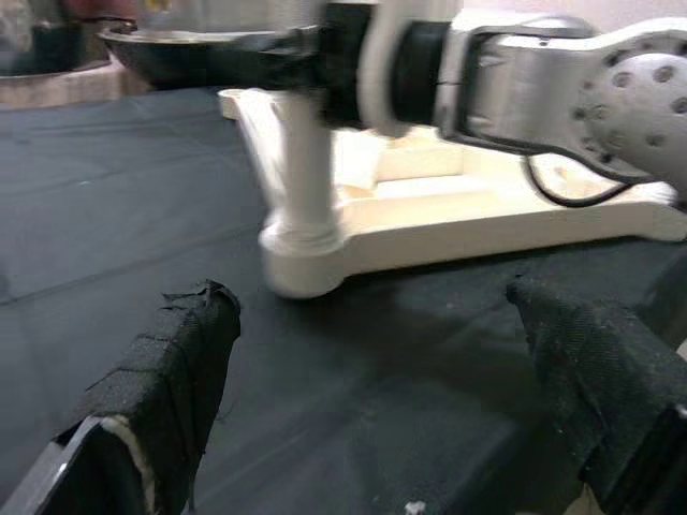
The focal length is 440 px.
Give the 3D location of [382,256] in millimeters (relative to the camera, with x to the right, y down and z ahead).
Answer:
(26, 0, 299)

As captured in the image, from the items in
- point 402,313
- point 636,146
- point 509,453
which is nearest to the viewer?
point 636,146

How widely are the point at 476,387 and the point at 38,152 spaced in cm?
54.9

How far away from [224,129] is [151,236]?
1.002ft

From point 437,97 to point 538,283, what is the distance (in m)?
0.121

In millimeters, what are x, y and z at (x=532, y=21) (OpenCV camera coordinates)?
(76, -94, 173)

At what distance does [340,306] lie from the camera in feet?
0.956

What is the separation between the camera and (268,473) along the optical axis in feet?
0.628

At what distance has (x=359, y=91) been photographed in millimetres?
195

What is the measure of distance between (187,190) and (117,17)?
75.2 centimetres

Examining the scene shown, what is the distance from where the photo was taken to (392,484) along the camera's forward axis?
0.621 ft

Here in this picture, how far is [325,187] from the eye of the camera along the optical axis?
247 mm

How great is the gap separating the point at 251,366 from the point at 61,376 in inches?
3.97

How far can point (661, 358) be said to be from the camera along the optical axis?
0.065m

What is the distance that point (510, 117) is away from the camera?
180mm

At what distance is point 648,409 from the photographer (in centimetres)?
6.1

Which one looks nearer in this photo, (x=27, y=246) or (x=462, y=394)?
(x=462, y=394)

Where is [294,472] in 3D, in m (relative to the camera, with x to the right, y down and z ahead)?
(-0.022, 0.095, 0.192)

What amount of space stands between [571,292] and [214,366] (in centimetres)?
7.2

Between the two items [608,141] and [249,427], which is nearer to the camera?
[608,141]

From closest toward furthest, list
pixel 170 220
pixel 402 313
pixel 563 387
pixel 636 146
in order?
1. pixel 563 387
2. pixel 636 146
3. pixel 402 313
4. pixel 170 220

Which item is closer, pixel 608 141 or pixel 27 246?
pixel 608 141

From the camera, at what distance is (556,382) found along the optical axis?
0.082 meters
